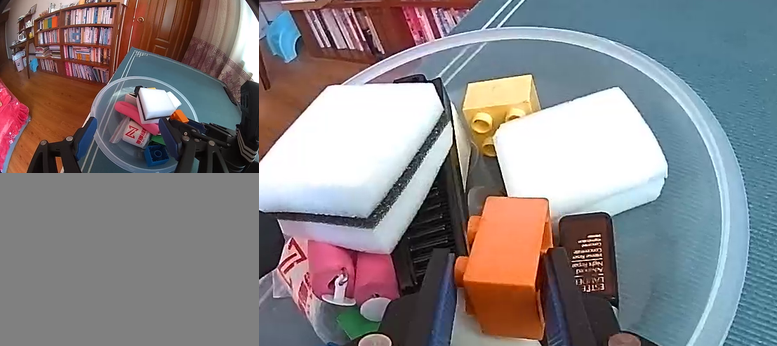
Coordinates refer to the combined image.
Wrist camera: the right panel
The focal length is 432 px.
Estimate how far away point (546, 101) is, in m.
0.219
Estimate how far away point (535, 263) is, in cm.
10.9
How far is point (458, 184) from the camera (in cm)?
14.9
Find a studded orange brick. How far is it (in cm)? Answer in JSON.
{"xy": [508, 273], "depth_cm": 10.7}
